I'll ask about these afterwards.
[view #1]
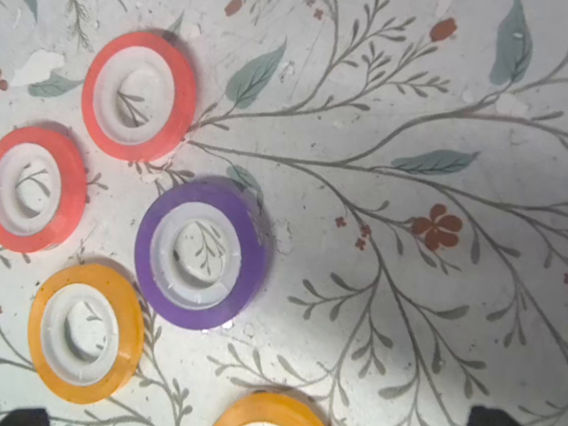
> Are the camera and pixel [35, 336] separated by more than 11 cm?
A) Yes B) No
A
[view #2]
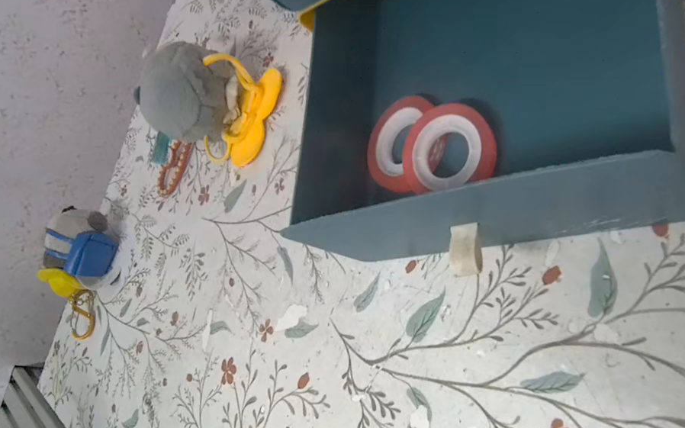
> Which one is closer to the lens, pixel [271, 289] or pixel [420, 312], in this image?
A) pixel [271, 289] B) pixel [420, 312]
B
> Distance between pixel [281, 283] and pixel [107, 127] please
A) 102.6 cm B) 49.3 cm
B
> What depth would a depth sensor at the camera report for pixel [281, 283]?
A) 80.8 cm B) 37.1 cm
B
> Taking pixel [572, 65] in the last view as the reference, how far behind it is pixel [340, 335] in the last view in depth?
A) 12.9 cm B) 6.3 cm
B
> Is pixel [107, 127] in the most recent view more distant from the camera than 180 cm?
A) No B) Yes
A
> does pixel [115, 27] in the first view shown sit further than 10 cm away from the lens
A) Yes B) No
A
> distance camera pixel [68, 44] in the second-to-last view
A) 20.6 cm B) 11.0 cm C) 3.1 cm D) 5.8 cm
A
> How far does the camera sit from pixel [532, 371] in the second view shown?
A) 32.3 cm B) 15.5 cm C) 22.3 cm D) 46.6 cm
C
